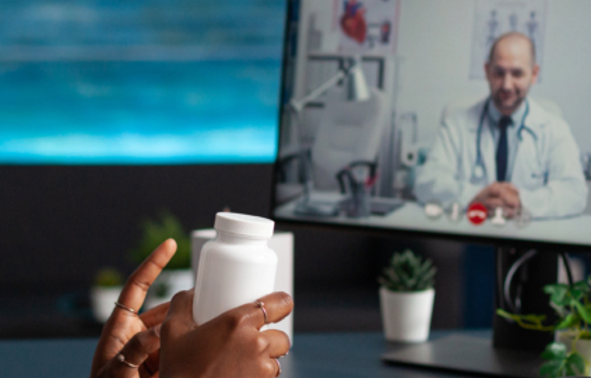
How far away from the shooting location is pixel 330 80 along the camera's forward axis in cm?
169

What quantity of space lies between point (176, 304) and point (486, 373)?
1.85 feet

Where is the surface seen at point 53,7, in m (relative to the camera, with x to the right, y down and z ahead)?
(-0.81, -0.61, 4.01)

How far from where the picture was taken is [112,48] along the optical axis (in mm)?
4069

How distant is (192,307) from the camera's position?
1065 millimetres

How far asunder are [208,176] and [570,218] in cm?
244

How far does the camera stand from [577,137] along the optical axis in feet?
5.01

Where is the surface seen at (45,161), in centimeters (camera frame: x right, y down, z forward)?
(-82, -9, 392)

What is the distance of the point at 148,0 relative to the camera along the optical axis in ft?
13.4

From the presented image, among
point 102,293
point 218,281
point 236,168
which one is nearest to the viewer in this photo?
point 218,281

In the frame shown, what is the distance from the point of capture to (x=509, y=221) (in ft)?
5.15

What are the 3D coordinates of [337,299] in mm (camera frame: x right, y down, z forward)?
(118, 317, 3513)

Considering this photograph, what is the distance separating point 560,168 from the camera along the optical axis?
154cm

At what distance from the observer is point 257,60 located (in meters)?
4.19

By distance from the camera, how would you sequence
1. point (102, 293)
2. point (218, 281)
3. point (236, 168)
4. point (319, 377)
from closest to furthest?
1. point (218, 281)
2. point (319, 377)
3. point (102, 293)
4. point (236, 168)

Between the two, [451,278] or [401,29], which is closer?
[401,29]

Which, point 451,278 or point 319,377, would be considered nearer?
point 319,377

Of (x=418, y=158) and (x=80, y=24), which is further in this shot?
(x=80, y=24)

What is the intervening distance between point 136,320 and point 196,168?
266cm

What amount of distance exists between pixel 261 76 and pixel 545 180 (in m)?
2.72

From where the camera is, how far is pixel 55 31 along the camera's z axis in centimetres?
402

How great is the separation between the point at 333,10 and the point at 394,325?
446mm

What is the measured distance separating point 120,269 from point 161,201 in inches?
10.1
